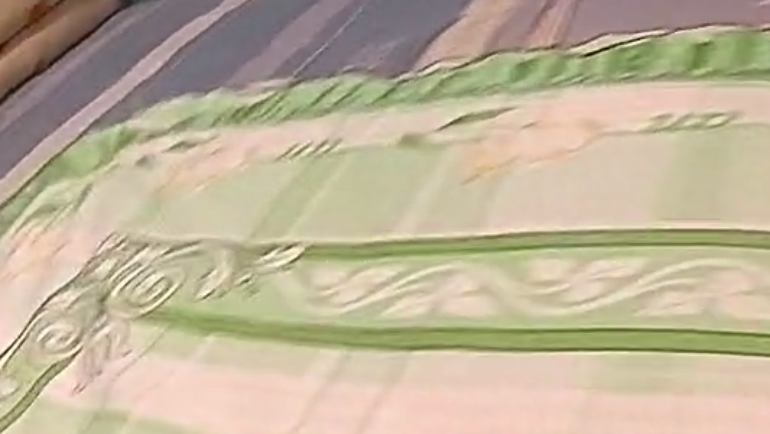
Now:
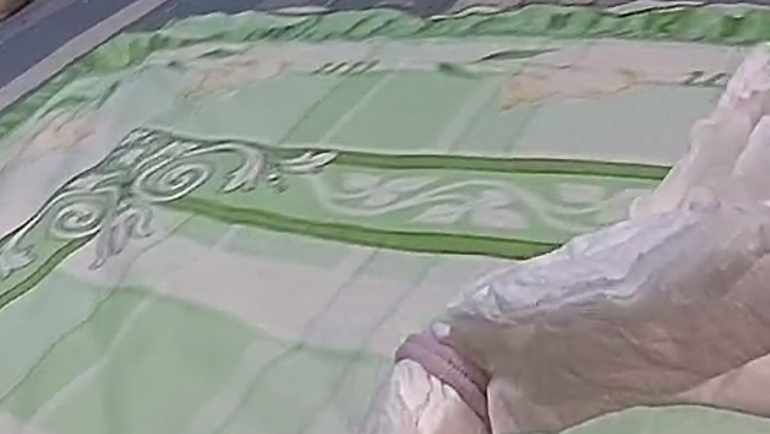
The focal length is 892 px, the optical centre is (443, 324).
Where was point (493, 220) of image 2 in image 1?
[462, 308]
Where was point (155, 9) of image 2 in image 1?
[123, 99]
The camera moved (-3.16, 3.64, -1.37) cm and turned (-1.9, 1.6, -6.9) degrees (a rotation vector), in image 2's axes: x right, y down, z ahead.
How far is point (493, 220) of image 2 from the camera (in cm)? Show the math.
Match in image 1: (462, 308)
Lens distortion: small
With the camera's turn undone = (462, 308) rotated by (1.9, -1.6, 6.9) degrees = (441, 279)
Shift in y = 279 - 220 = 59 px
Pixels from centre = 279 - 324 = -45 px
Depth = (focal length * move down - pixels from centre * move ahead) / shift = (892 * 3.64 - (-45) * (-1.37)) / 59 = (3246.88 - 61.65) / 59 = 3185.23 / 59 = 54.0 cm
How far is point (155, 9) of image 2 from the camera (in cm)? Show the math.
Match in image 1: (123, 99)
Lens distortion: too large to triangulate
Depth by eye ~ 132.5 cm
